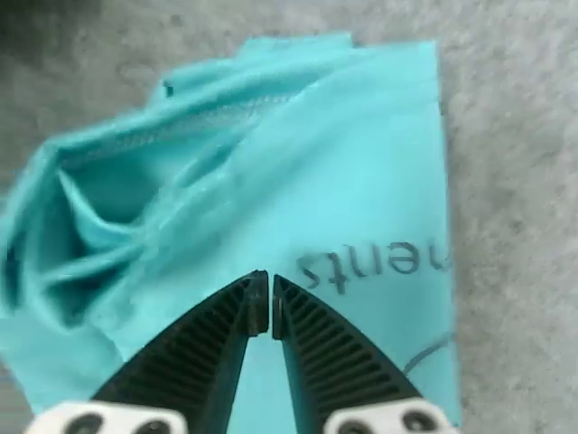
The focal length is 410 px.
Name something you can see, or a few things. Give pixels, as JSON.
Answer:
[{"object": "crumpled teal shirt", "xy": [362, 163]}]

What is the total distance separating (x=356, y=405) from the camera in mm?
80

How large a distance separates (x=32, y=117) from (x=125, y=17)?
47 millimetres

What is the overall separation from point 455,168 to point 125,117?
12.5 cm

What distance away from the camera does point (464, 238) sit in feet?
0.562

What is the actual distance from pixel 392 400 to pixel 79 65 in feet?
0.457

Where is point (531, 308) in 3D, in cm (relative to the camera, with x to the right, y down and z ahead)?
(10.6, 4.1, 18.5)

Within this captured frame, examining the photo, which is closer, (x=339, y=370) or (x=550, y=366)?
(x=339, y=370)

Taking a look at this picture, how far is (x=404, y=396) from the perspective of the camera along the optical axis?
81 millimetres

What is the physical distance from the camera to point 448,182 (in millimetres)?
162

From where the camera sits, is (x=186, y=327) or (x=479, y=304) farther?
(x=479, y=304)

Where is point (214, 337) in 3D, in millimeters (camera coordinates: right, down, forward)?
(-20, 30, 101)

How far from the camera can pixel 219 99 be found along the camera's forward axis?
13.7cm

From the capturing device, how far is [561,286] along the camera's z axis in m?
0.183

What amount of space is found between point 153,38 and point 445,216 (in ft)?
0.404

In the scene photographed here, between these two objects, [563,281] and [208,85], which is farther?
[563,281]

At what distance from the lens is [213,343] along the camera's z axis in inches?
3.89

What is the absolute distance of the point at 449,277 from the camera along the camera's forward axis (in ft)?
0.559
